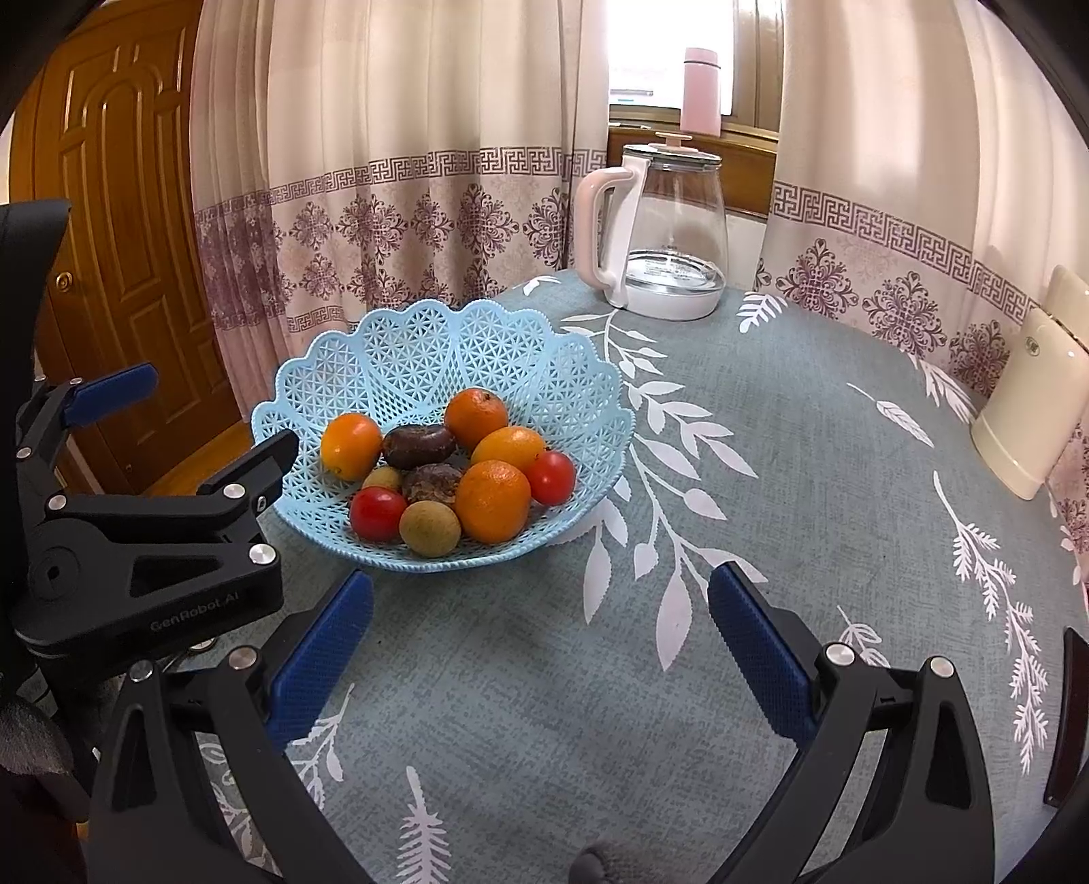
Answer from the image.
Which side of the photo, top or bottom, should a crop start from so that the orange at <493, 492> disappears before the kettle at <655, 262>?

bottom

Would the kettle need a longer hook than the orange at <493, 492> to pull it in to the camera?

yes

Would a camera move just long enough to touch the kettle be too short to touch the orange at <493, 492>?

no

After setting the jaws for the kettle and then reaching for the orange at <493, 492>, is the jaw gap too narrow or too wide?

too wide

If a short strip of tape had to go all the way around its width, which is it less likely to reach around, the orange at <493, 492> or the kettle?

the kettle

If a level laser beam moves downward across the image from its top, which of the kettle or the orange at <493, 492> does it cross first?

the kettle

